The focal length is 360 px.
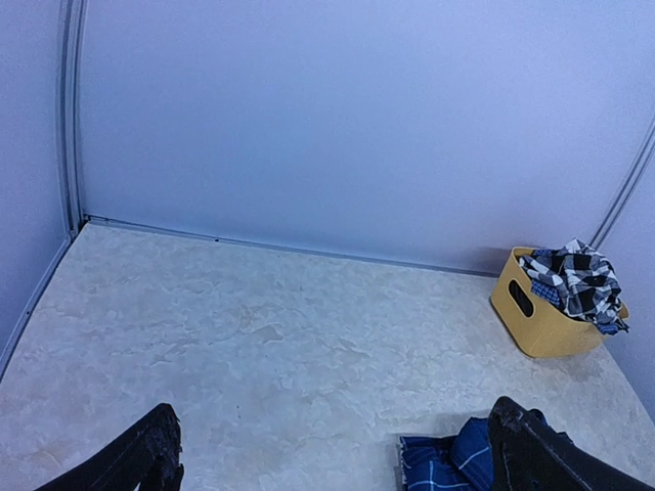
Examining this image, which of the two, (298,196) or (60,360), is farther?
(298,196)

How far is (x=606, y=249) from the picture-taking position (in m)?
0.77

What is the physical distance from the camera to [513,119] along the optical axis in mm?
574

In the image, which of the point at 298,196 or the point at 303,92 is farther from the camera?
the point at 298,196

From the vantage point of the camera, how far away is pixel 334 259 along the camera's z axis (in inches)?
25.76

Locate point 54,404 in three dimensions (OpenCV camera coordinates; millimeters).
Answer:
(-298, 173, 288)

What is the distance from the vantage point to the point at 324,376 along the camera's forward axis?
44.0 centimetres

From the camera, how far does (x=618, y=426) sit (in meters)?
0.46

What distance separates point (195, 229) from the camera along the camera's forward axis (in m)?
0.61

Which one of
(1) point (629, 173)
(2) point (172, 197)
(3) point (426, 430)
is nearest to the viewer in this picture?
(3) point (426, 430)

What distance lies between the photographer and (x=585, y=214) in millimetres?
739

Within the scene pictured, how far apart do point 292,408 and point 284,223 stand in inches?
13.31

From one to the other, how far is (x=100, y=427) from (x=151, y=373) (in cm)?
9.2

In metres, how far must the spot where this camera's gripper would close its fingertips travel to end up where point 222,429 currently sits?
0.31

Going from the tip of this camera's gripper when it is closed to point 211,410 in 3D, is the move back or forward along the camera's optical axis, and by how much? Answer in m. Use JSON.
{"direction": "forward", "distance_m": 0.263}

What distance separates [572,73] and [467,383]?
59.6 centimetres

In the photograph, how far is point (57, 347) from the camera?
344 mm

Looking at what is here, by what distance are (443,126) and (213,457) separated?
58.1 cm

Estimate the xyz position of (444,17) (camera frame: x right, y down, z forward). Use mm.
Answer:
(178, -349, 458)

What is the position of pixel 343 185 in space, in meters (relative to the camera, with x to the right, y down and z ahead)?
(0.025, -0.103, 0.609)

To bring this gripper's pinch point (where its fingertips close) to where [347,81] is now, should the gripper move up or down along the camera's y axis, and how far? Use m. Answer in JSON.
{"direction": "up", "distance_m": 0.298}

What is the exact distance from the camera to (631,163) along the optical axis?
66.8cm

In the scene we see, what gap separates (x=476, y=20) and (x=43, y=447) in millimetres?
798

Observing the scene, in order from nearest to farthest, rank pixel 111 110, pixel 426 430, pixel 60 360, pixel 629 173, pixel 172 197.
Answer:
pixel 60 360 < pixel 426 430 < pixel 111 110 < pixel 172 197 < pixel 629 173

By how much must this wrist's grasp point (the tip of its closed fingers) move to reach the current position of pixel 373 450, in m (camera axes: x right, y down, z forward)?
(0.050, 0.184, 0.274)

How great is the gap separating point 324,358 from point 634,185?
2.866ft

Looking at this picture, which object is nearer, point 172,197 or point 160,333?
point 160,333
